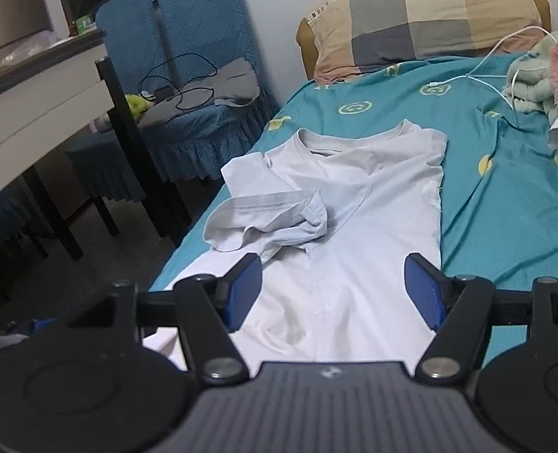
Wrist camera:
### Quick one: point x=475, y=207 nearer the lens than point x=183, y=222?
yep

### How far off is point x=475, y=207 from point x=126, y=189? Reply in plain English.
About 119.2 cm apart.

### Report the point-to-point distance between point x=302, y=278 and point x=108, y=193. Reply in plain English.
It comes to 117.6 cm.

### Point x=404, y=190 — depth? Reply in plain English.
It's 44.0 cm away.

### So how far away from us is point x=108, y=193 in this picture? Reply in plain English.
Roughly 133.7 cm.

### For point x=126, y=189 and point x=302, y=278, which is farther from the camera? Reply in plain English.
Point x=126, y=189 is farther.

